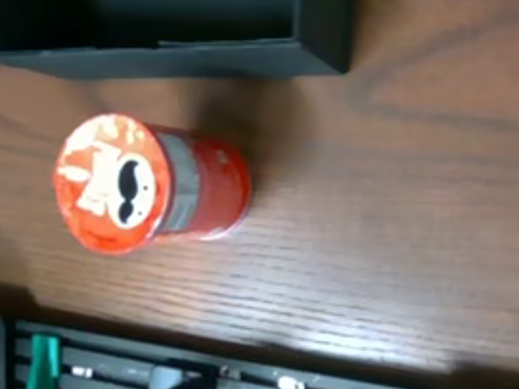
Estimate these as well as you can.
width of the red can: 5.8 cm.
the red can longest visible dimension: 11.4 cm.
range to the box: 41.2 cm.
